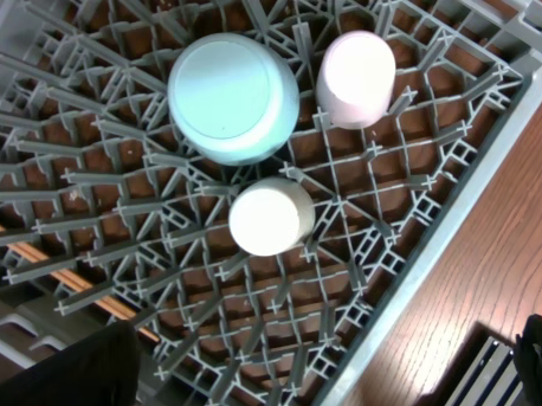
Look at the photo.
Question: Grasp planning: width of the light-blue bowl?
1: 47.4 centimeters 2: 23.0 centimeters 3: 11.2 centimeters 4: 97.4 centimeters
Answer: 3

Question: Which sits closer to the camera, the chopstick or the light-blue bowl, in this frame?
1: the light-blue bowl 2: the chopstick
Answer: 1

